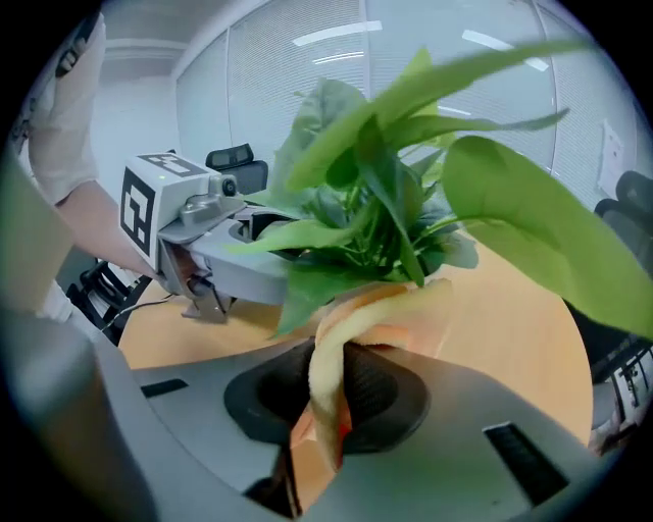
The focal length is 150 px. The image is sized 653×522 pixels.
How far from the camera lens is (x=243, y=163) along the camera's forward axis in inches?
36.92

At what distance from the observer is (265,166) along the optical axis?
96.1 cm

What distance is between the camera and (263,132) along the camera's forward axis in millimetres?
849

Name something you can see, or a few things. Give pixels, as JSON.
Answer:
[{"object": "cloth", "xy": [328, 352]}]

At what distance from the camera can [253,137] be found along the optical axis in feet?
2.931

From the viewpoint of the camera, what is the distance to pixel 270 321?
0.611 feet

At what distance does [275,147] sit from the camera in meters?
0.889

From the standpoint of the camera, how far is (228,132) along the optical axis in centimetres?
92.5
